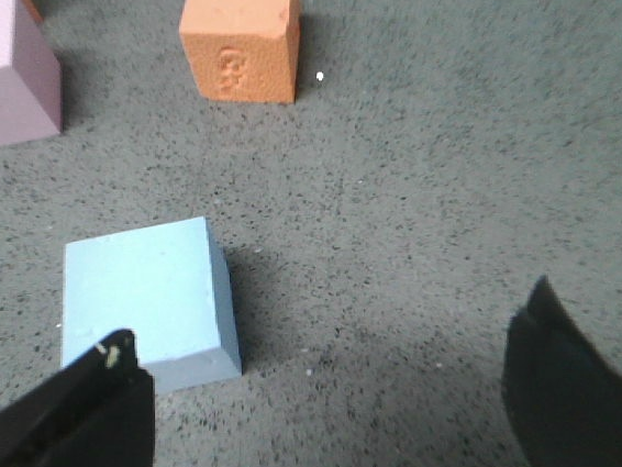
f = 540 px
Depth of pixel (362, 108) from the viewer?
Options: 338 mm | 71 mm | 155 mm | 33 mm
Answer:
338 mm
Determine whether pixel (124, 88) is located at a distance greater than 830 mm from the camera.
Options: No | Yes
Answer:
No
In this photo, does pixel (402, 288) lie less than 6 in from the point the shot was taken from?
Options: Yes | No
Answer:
No
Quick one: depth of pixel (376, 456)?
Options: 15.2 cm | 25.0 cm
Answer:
25.0 cm
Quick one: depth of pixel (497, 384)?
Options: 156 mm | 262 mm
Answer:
262 mm
